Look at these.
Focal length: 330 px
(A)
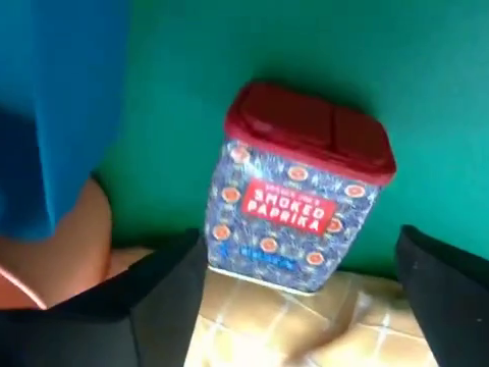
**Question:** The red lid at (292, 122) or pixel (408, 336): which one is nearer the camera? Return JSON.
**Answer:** {"answer": "red lid at (292, 122)"}

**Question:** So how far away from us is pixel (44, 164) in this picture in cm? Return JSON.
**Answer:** {"answer_cm": 10.8}

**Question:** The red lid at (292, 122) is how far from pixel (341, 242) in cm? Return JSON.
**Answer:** {"answer_cm": 5.0}

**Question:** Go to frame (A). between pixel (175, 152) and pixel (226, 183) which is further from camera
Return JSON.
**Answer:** {"answer": "pixel (175, 152)"}

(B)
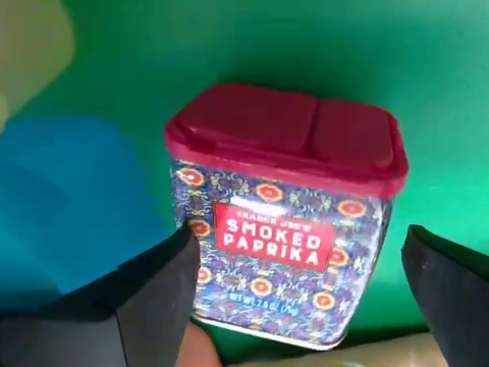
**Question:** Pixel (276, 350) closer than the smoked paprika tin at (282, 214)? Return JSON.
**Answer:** {"answer": false}

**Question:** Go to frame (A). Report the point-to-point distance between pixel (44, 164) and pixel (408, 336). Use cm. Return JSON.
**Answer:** {"answer_cm": 19.5}

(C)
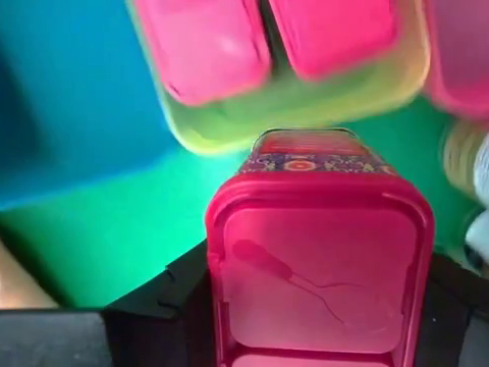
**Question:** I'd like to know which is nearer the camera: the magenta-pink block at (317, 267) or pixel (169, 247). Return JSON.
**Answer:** {"answer": "magenta-pink block at (317, 267)"}

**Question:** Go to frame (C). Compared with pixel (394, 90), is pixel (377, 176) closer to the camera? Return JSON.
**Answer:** {"answer": true}

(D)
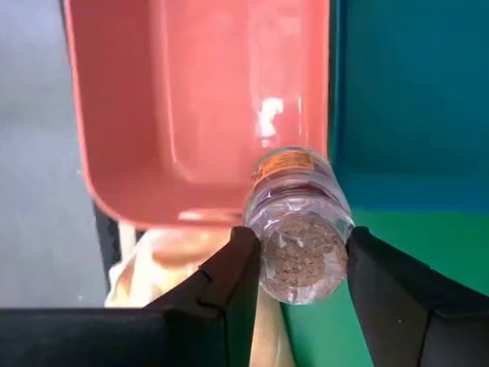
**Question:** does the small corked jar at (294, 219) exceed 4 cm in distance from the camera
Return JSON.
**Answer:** {"answer": true}

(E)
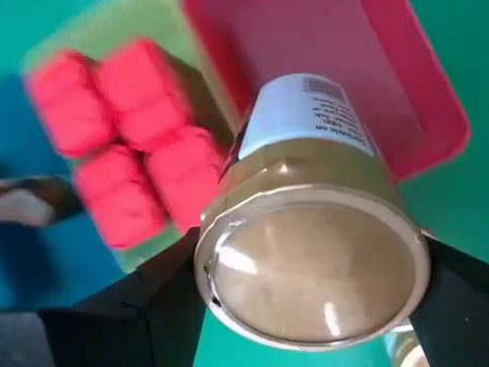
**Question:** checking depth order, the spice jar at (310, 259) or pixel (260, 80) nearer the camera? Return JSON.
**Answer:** {"answer": "spice jar at (310, 259)"}

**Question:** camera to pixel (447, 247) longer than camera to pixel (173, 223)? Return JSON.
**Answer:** {"answer": false}

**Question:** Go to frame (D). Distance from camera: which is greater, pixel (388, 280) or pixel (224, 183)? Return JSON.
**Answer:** {"answer": "pixel (224, 183)"}

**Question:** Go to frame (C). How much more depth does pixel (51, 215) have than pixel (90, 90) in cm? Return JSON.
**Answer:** {"answer_cm": 3.6}

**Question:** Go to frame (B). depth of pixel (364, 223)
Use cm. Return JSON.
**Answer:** {"answer_cm": 9.0}

